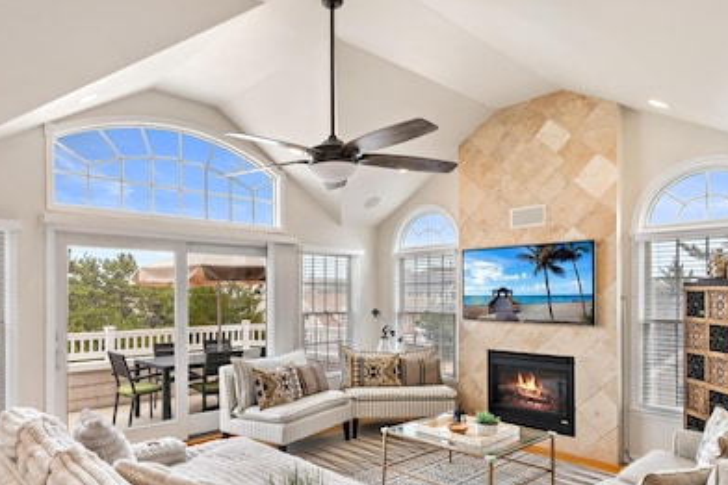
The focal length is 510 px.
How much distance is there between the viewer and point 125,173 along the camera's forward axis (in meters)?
4.66

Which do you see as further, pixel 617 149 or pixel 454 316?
pixel 454 316

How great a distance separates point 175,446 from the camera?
2.95 m

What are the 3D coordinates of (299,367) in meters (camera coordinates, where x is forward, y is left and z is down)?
(5.18, 0.68, 1.30)

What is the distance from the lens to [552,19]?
2.91 meters

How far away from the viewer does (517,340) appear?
546 cm

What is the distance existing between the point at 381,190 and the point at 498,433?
3.29 metres

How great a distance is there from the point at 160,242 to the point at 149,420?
5.74ft

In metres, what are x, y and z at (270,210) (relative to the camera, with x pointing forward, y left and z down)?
(5.89, 1.11, -0.35)

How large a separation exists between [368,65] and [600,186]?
2372 mm

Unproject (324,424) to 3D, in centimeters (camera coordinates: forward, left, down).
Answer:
(480, 40, 176)

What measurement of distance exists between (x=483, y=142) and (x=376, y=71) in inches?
67.3

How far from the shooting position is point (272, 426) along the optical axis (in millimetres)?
4418

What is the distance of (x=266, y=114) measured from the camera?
517 centimetres

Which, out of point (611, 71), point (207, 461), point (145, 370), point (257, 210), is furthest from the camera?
point (257, 210)

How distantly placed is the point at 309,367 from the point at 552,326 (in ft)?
8.05

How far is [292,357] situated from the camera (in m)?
5.26

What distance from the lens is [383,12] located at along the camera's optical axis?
377cm

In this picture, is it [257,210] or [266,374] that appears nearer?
[266,374]

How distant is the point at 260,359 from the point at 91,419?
2653 mm

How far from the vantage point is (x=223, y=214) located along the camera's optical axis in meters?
5.40

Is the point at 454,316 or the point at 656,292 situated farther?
the point at 454,316

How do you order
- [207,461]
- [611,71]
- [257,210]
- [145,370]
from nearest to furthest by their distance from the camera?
[207,461] → [611,71] → [145,370] → [257,210]
